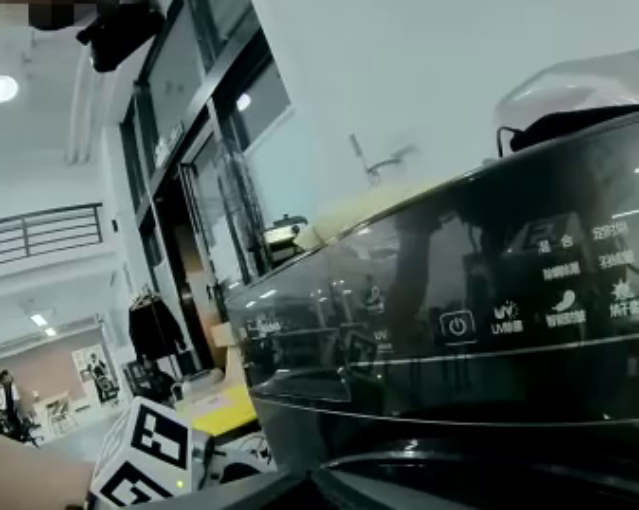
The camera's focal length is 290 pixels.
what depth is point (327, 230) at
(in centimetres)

37.0 centimetres or so.

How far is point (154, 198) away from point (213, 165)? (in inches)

Just about 53.0 inches.

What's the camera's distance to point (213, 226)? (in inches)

Roughly 98.6 inches.

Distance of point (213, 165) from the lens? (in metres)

Looks like 2.428 metres.

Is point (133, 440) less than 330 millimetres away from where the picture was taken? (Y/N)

Y

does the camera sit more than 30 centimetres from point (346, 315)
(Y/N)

N

